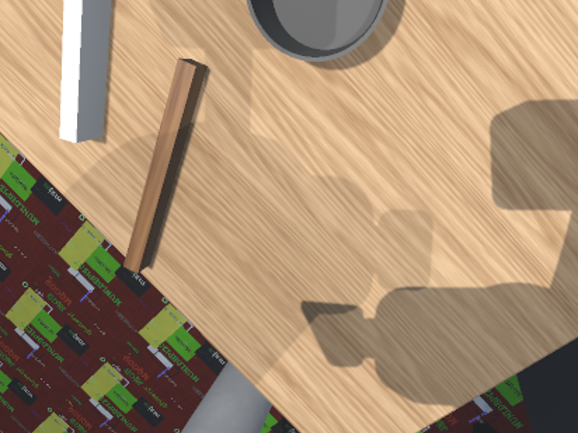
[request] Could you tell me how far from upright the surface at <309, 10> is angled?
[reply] 90 degrees
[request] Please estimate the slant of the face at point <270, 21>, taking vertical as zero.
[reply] 9 degrees
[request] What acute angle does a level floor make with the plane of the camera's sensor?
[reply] 22 degrees
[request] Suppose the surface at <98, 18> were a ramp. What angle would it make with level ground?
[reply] 90 degrees
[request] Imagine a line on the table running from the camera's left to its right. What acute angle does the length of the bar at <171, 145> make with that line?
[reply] 69 degrees
